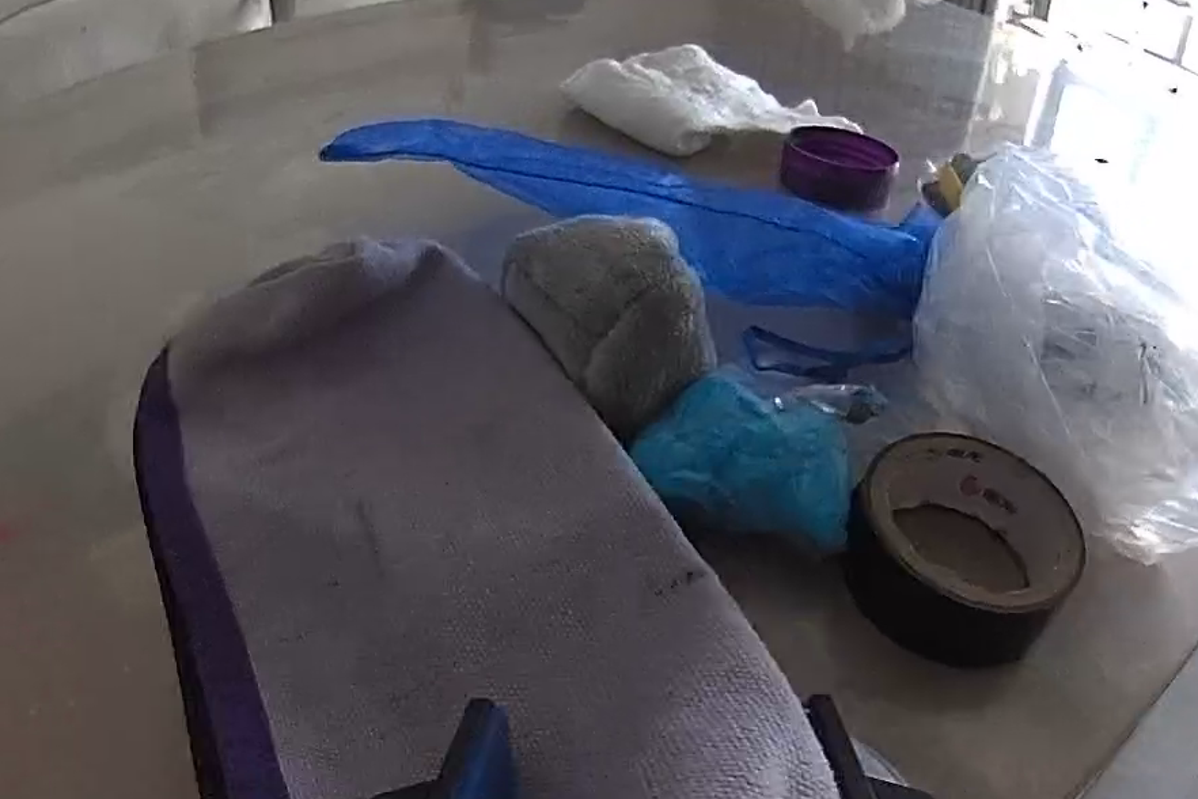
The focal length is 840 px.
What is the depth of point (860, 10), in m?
0.64
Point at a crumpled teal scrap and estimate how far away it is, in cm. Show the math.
Position in the image: (739, 454)
Edge pixels: (638, 432), (855, 479)
Size in the image = sqrt((855 - 638)^2 + (479 - 432)^2) = 222 px
Physical size ≈ 4.7 cm
Distance = focal length * physical size / size in the image = 840 * 4.7 / 222 = 17.8 cm
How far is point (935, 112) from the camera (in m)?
0.42
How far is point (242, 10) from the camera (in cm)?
91.2
